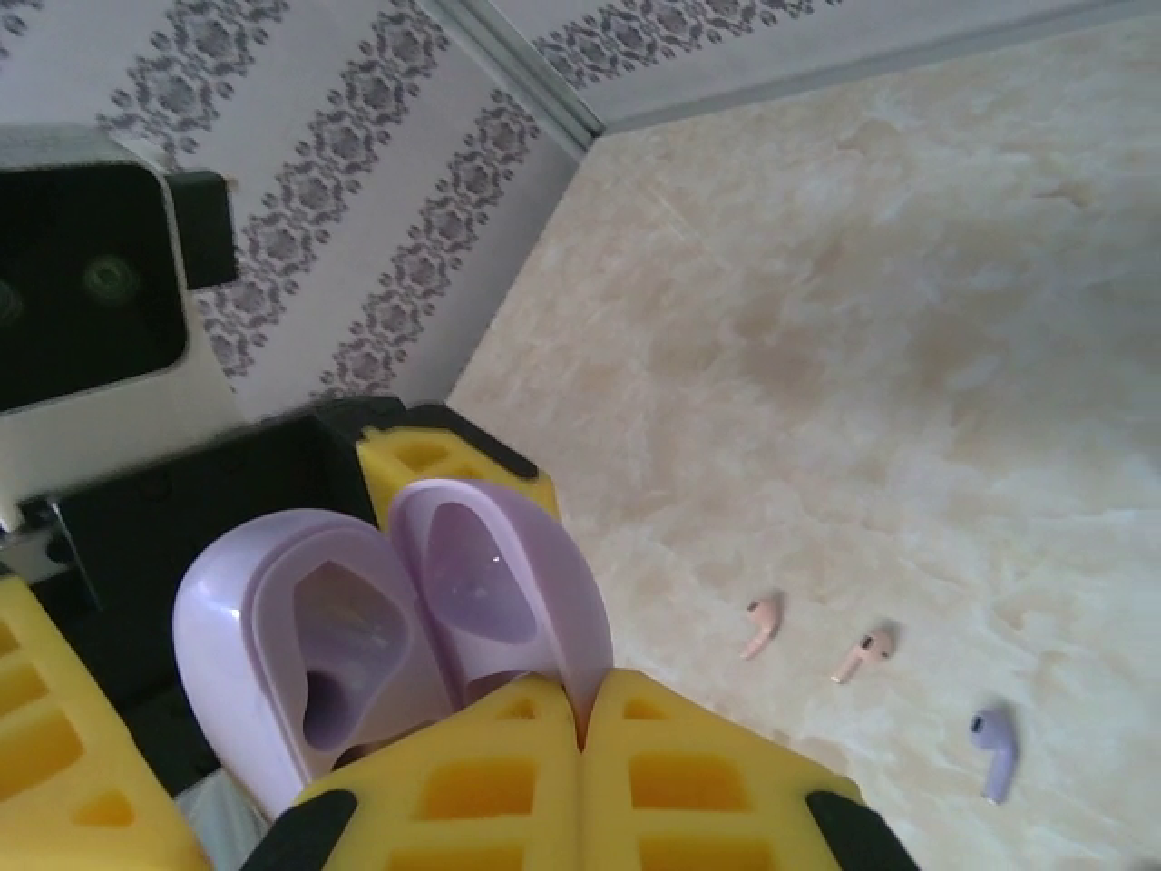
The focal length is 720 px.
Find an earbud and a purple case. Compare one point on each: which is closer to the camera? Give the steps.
Earbud: pixel (993, 733), depth ≈ 27.0 cm
Purple case: pixel (329, 639), depth ≈ 9.9 cm
Depths: 9.9 < 27.0
Closer: purple case
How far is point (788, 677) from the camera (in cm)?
34.8
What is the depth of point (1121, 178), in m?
0.343
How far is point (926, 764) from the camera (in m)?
0.289
